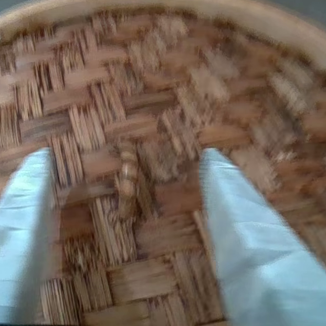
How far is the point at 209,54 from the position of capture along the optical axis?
0.607 feet

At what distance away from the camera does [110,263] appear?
127 mm

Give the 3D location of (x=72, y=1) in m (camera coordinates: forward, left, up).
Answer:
(0.194, 0.054, 0.096)

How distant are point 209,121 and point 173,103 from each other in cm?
1.9

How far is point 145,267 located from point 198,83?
9.4 cm

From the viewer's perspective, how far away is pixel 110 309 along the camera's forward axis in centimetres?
11.9

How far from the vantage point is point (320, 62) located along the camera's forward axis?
18.5 cm

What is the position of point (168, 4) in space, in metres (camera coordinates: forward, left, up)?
(0.202, -0.002, 0.093)

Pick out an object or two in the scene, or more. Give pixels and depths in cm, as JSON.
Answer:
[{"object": "lid", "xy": [104, 91], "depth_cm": 16.8}]

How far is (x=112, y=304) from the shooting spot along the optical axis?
0.394ft

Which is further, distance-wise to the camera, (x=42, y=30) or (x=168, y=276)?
(x=42, y=30)

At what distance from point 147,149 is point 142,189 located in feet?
0.06

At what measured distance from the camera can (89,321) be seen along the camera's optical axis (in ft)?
0.38

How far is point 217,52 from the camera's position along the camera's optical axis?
0.19 metres

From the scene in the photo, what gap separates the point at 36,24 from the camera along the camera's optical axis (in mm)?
193

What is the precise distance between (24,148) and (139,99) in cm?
6.0
